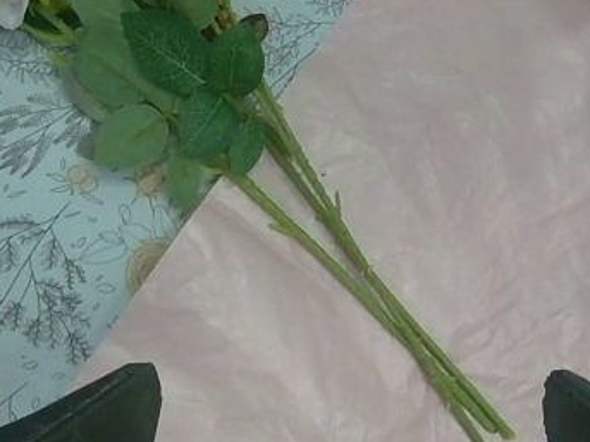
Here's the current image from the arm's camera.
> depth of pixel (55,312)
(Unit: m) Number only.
0.375
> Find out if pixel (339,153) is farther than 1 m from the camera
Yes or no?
no
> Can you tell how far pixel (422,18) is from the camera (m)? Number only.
0.441
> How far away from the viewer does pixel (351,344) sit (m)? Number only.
0.395
